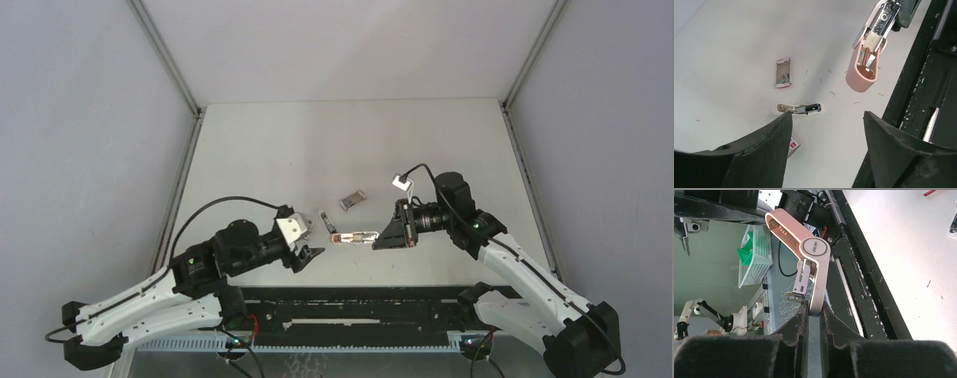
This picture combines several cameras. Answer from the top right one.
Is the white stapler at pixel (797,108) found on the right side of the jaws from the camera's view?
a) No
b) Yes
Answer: a
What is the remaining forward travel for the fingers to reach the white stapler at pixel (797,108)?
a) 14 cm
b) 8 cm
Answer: a
